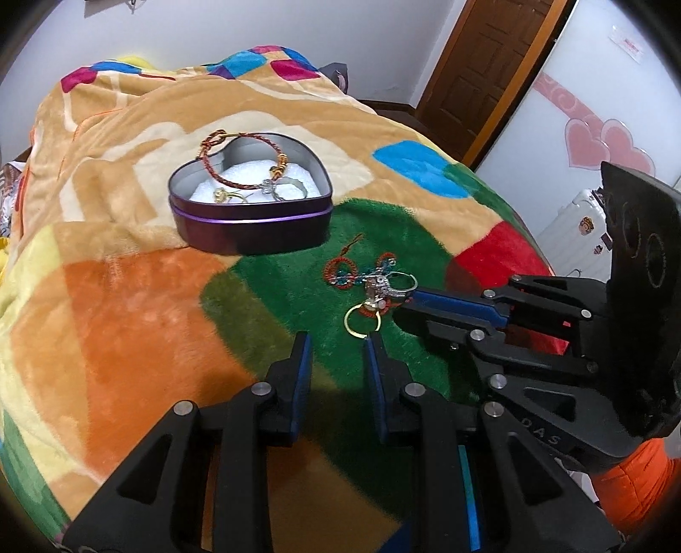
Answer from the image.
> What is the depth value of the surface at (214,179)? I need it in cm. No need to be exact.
Maybe 14 cm.
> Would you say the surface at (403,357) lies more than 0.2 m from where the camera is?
no
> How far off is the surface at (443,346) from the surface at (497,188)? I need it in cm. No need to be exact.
119 cm
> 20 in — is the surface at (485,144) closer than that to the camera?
no
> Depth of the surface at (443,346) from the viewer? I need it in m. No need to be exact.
Approximately 0.12 m.
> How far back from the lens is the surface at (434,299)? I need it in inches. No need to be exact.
It's roughly 5 in from the lens.
